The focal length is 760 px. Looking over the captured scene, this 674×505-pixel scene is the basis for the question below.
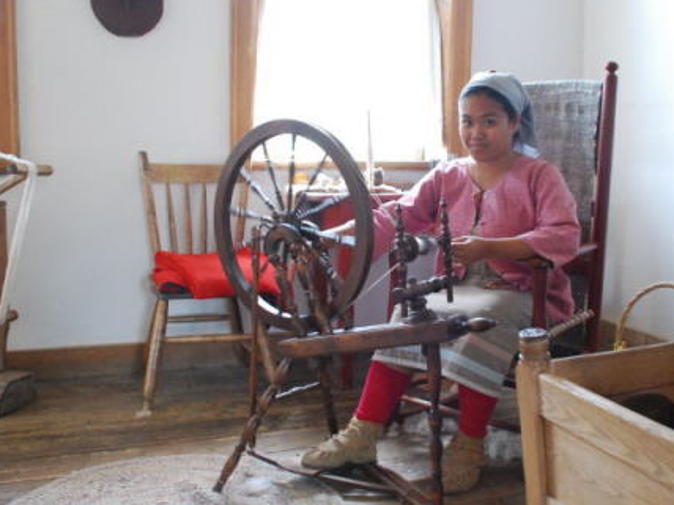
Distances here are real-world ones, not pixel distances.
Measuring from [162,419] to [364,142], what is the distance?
1.42 meters

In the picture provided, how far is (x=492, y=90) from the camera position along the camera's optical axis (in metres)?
1.93

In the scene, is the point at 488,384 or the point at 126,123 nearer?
the point at 488,384

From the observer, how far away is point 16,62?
2.77m

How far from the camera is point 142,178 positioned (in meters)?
2.90

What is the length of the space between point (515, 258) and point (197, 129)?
155 centimetres

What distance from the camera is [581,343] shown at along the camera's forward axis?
2.36 m

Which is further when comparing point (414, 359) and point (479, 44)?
point (479, 44)

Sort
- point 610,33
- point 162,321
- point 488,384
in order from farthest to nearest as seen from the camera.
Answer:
point 610,33 > point 162,321 > point 488,384

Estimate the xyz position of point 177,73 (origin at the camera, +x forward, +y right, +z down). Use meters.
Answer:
(2.92, -0.60, -0.68)

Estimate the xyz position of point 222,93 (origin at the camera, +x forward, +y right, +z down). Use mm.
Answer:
(2972, -438, -615)

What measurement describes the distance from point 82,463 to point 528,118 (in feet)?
5.09

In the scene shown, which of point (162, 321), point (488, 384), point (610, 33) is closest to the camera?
point (488, 384)

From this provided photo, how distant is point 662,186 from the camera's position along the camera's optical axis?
2.79m

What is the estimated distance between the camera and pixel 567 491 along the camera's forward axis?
126 cm

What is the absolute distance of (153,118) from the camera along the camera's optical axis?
2915 millimetres

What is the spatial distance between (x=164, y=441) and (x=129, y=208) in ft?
3.28

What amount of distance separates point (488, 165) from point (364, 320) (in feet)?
3.88

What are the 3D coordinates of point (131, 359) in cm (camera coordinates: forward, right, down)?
(300, -79, 41)

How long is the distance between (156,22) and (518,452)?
6.51 feet

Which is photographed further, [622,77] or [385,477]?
[622,77]

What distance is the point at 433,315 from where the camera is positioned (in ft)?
5.47

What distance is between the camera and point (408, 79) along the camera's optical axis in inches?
128
